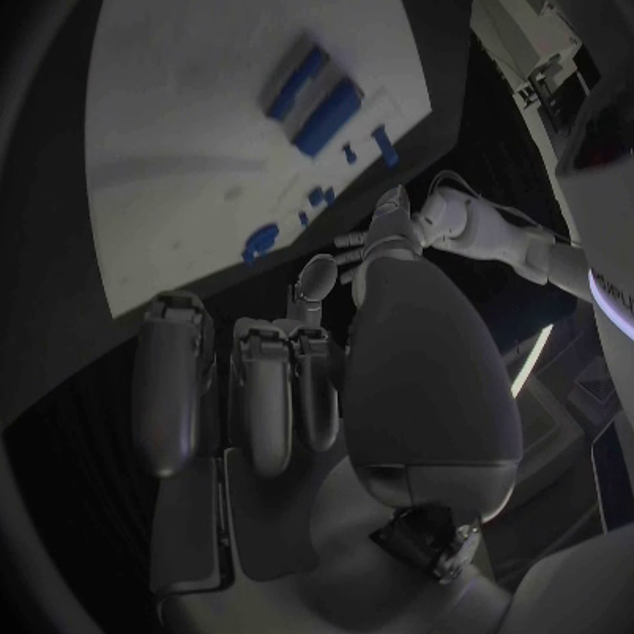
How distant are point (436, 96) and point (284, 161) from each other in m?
0.26

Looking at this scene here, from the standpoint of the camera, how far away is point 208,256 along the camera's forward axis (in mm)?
292

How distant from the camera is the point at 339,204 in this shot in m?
0.47

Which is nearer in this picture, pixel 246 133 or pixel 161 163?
pixel 161 163

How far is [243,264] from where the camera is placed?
43.9 centimetres

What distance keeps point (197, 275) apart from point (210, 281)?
7.1 centimetres

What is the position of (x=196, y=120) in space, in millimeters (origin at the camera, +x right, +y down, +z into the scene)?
(-85, -104, 106)

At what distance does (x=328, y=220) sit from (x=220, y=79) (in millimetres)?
453

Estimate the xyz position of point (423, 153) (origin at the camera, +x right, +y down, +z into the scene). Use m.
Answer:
(0.277, -0.343, 0.444)

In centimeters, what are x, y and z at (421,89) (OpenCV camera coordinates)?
(13.5, -24.1, 19.2)

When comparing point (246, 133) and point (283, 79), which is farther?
point (246, 133)

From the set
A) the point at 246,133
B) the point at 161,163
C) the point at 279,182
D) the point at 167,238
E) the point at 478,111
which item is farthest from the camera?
the point at 478,111

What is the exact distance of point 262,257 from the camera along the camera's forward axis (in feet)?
1.56

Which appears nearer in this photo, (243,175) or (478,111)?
(243,175)

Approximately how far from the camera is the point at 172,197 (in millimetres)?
140

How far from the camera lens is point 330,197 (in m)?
0.33

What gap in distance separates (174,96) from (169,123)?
0.02m

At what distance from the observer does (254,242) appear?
0.33 meters

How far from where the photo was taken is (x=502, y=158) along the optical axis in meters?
0.81

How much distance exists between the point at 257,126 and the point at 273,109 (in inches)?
1.07

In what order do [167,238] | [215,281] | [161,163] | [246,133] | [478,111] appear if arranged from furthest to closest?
[478,111]
[215,281]
[167,238]
[246,133]
[161,163]

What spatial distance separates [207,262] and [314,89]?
0.849 ft

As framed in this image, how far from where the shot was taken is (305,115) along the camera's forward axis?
0.471 feet
